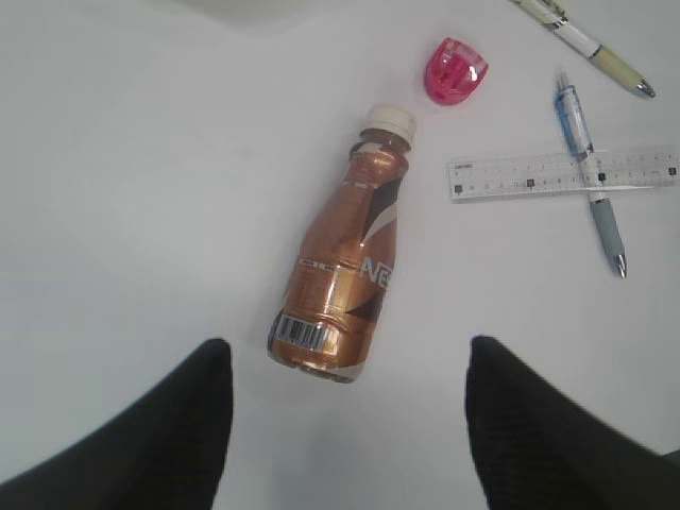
### Tell me how wide the bottle is. [centimeters] Number only.
5.1

### how long is the bottle actually, not in the image
[centimeters] Number only.
16.3

### Can you estimate how far the bottle at (x=324, y=324) is from the ruler at (x=650, y=167) in centimeters? Number only.
25.6

### distance from camera to the bottle in centimeters? Number only.
27.8

### What distance is the ruler from the camera at in centimeters? Number only.
36.4

